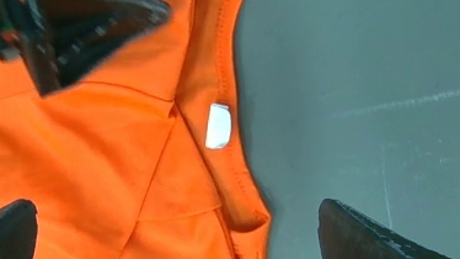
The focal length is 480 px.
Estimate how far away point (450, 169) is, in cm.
26.9
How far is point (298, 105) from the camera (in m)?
0.290
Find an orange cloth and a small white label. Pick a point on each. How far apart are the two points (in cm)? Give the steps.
Orange cloth: pixel (154, 220), depth ≈ 30.6 cm
Small white label: pixel (219, 121), depth ≈ 29.5 cm
Gap in the image plane ≈ 7.4 cm
Depth gap = 30.6 - 29.5 = 1.1 cm
Total distance = √(gap in the image plane² + depth gap²) = √(7.4² + 1.1²) = 7.5 cm
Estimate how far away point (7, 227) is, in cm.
12.4
